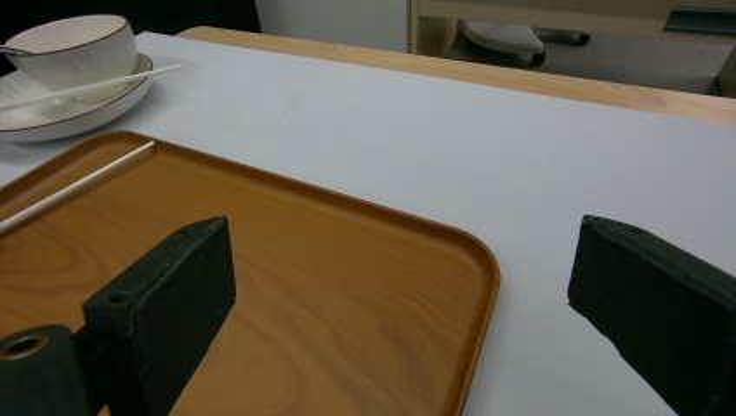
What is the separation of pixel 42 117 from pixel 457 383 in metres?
0.486

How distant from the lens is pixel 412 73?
428 millimetres

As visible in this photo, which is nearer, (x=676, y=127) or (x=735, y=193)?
(x=735, y=193)

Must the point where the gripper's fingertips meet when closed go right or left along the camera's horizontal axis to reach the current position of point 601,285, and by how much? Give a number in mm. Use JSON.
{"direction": "right", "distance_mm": 46}

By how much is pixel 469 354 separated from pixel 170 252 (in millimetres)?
162

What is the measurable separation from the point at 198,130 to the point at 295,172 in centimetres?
13.0

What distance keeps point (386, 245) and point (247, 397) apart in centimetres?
11.8

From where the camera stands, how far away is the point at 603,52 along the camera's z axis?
167.0cm

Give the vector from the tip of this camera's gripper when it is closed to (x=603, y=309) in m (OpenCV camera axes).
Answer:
(0.046, 0.017, -0.025)

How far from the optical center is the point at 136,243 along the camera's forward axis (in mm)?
262

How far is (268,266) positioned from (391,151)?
14.6cm

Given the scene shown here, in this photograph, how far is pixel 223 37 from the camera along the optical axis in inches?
22.60

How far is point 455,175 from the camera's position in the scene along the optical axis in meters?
0.295

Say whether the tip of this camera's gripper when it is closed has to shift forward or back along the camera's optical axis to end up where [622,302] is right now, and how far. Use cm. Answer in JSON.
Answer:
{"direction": "back", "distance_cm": 3.1}

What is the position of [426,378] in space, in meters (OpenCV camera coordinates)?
(0.029, 0.084, 0.185)

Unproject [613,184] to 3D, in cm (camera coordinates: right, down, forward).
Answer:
(18.2, -1.7, 27.8)

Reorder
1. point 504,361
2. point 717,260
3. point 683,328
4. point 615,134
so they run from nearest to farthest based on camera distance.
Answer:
point 683,328, point 504,361, point 717,260, point 615,134

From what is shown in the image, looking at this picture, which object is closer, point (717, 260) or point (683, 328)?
point (683, 328)

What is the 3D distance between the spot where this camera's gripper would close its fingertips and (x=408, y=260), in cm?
12.9

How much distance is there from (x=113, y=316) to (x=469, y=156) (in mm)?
289

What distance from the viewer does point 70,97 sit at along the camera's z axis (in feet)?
1.377

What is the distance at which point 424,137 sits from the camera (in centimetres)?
33.5

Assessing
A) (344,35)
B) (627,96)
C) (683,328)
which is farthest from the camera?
(344,35)

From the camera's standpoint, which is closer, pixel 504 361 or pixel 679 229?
pixel 504 361

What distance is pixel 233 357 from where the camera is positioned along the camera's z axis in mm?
198

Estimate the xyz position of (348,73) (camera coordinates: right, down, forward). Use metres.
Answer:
(-0.022, -0.156, 0.438)

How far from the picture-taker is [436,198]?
27.8cm
